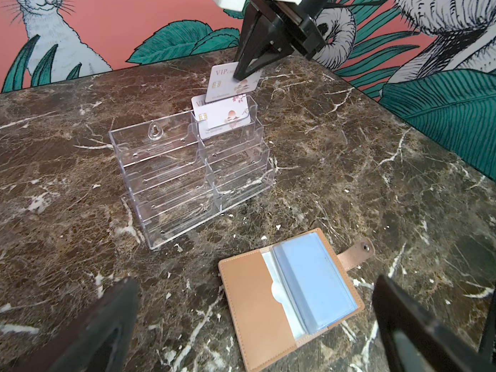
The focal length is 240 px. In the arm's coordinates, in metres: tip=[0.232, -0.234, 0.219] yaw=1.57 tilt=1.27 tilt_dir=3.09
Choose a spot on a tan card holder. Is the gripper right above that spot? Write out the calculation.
Tan card holder: pixel (261, 321)
Spot straight below the gripper: (211, 368)
Error right in the picture ≈ 0.048 m
Error up in the picture ≈ 0.035 m
Picture right, in the arm's axes = (cos(yaw), sin(yaw)) = (cos(1.57), sin(1.57)) = (0.001, 1.000)
Picture up, in the arm's axes = (-sin(yaw), cos(yaw)) = (-1.000, 0.001)
Move = error right * picture right + error up * picture up = 0.048 * (0.001, 1.000) + 0.035 * (-1.000, 0.001) = (-0.035, 0.048) m
Goal = tip + move = (0.232, -0.234) + (-0.035, 0.048) = (0.197, -0.186) m
Length of the move = sqrt((-0.035)^2 + 0.048^2) = 0.059 m
Lined up (within 0.02 m)? 0.059 >= 0.02, so no
